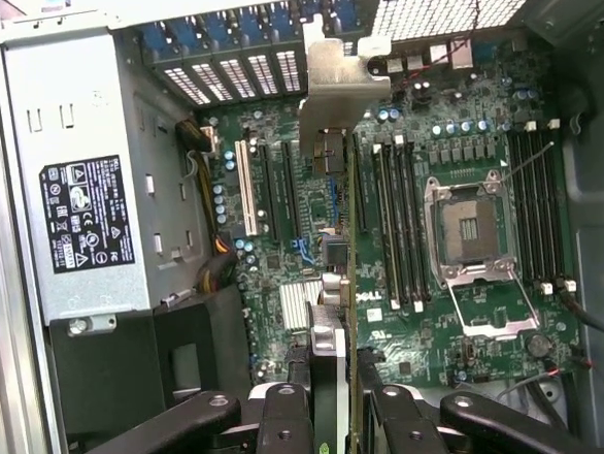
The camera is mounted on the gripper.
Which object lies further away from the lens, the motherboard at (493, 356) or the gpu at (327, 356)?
motherboard
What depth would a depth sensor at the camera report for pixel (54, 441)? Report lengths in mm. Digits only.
247
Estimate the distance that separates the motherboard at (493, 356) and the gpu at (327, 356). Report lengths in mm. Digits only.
306
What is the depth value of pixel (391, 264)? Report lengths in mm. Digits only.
374
